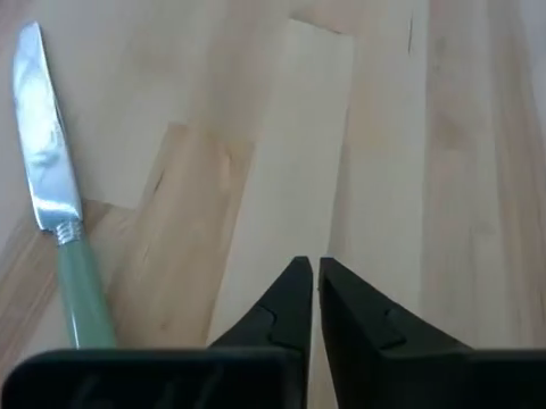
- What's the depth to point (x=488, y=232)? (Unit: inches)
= 7
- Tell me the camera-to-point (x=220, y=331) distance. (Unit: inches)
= 6
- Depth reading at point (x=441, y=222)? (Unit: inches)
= 7
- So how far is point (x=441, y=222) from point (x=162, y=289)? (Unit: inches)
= 5
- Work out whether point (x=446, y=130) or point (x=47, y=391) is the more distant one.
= point (x=446, y=130)
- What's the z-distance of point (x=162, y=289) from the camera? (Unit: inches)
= 6
